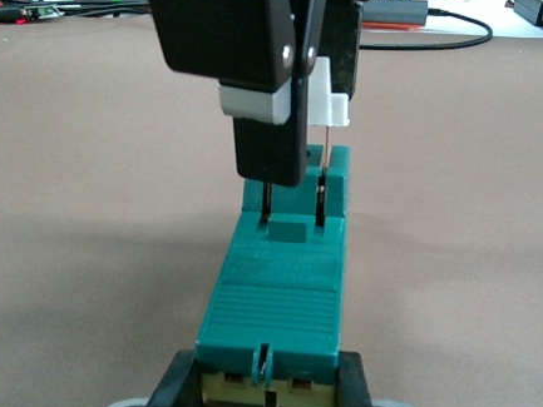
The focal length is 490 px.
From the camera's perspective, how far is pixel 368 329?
184mm

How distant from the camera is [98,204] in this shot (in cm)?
26.7

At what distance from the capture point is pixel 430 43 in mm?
531

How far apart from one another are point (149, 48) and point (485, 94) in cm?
34.2

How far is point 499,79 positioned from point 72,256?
38.3 centimetres

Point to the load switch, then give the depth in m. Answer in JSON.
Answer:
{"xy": [274, 299], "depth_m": 0.158}

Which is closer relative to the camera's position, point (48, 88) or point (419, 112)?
point (419, 112)

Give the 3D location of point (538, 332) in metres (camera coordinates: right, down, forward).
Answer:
(0.103, 0.050, 0.179)

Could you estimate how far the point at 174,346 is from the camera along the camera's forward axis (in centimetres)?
18.2

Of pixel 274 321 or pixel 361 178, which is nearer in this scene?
pixel 274 321

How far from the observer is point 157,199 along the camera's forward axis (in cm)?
26.9

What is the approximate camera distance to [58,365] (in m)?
0.177

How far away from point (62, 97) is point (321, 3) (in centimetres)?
32.7

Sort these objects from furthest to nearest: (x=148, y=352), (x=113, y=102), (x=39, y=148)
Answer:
(x=113, y=102) > (x=39, y=148) > (x=148, y=352)

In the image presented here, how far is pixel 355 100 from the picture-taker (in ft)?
1.275

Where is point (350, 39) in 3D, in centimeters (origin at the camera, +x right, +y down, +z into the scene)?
(2.9, -6.0, 17.9)

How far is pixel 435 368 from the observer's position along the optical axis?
167 millimetres

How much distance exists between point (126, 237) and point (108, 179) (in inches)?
2.46
